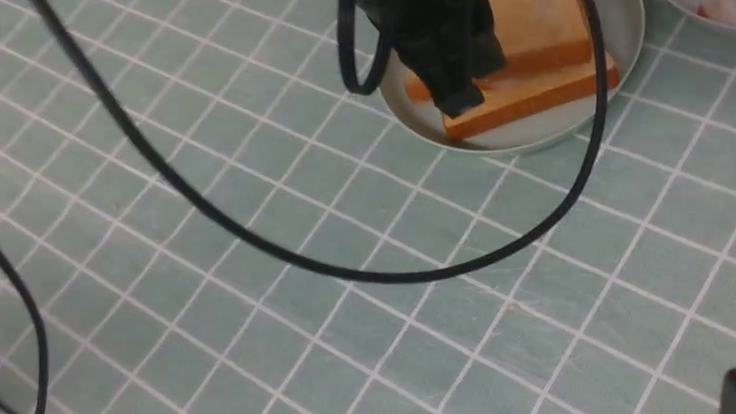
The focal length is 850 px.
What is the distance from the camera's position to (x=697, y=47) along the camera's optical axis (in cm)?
54.3

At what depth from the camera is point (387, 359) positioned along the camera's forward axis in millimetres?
514

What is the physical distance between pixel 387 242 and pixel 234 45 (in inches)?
9.51

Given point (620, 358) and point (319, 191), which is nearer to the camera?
point (620, 358)

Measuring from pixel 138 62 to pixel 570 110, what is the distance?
1.225 ft

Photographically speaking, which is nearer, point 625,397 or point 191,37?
point 625,397

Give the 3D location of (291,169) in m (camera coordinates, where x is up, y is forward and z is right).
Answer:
(0.027, 0.615, -0.054)

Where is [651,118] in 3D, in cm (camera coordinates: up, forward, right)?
(5.7, 52.9, 18.0)

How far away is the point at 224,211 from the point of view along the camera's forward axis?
61.7 cm

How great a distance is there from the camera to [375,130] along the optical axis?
60.4cm

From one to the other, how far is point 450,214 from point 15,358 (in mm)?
322

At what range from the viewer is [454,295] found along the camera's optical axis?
51.8cm

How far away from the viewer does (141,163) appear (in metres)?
0.67

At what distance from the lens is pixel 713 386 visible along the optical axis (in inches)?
17.20

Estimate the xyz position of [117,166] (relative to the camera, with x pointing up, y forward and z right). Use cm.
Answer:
(3.1, 67.7, -19.1)

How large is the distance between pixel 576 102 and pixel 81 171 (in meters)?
0.39

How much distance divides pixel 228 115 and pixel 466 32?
26.1cm

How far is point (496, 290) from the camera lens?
51.0cm

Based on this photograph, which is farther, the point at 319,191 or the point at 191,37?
the point at 191,37

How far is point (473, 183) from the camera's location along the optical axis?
554 mm

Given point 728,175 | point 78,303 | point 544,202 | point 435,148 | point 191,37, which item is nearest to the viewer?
point 728,175

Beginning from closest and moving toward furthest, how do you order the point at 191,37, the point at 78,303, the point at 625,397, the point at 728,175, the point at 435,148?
the point at 625,397 < the point at 728,175 < the point at 435,148 < the point at 78,303 < the point at 191,37

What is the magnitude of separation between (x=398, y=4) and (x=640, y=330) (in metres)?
0.22
